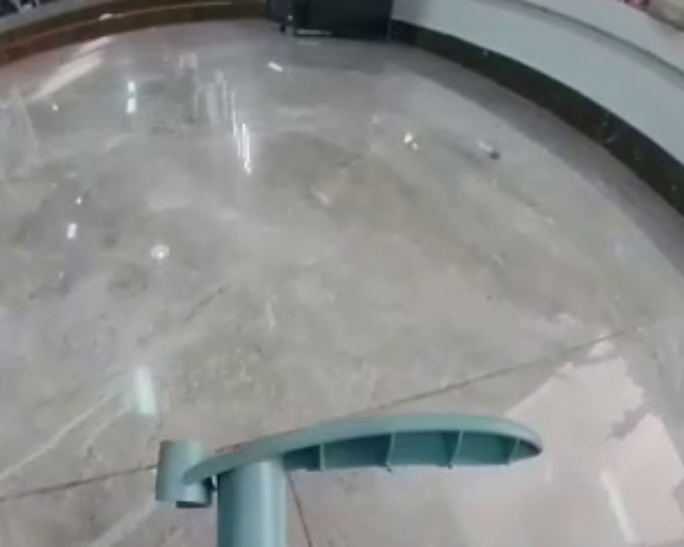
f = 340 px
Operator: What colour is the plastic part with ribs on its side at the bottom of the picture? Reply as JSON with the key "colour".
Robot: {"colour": "teal"}
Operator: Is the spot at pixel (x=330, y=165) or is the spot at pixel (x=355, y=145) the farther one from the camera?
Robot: The spot at pixel (x=355, y=145), it's more distant.
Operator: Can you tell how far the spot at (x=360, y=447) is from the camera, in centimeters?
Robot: Close to 9.5 centimetres.
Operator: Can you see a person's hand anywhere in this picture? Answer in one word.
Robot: No
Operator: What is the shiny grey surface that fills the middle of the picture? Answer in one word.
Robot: Floor
